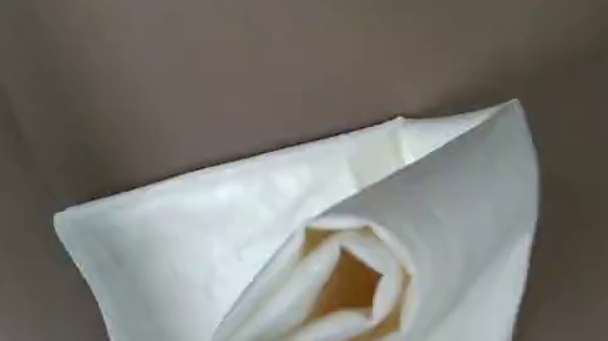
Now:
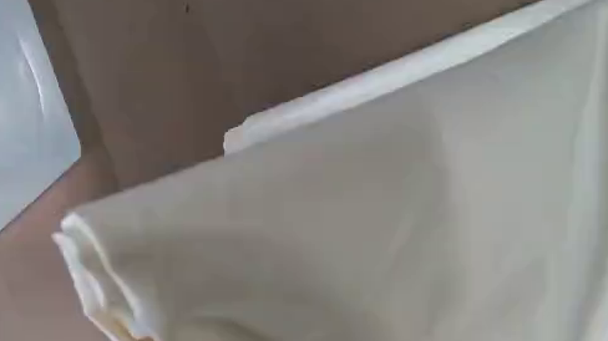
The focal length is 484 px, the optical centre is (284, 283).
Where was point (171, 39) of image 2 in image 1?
[8, 153]
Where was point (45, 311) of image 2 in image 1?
out of view
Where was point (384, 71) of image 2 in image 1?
[135, 192]
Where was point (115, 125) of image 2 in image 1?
out of view
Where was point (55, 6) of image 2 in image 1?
out of view
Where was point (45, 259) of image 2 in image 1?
out of view
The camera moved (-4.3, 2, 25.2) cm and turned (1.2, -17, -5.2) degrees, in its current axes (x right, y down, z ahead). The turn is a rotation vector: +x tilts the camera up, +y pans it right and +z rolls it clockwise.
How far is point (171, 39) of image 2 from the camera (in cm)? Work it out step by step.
Match in image 1: (8, 153)
Lens distortion: small
Corrected for the turn = (8, 153) rotated by (-1.2, 17, 5.2) degrees = (186, 161)
Disparity in y = 161 - 39 = 122 px
Pixels from centre = 161 - 283 = -122 px
Depth = (focal length * move down - pixels from centre * move ahead) / disparity = (484 * 2 - (-122) * 25.2) / 122 = (968 - (-3074.4)) / 122 = 4042.4 / 122 = 33.1 cm
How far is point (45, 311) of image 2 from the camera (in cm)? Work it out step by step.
Match in image 1: out of view, so can't triangulate
Depth by eye ≈ 56.9 cm
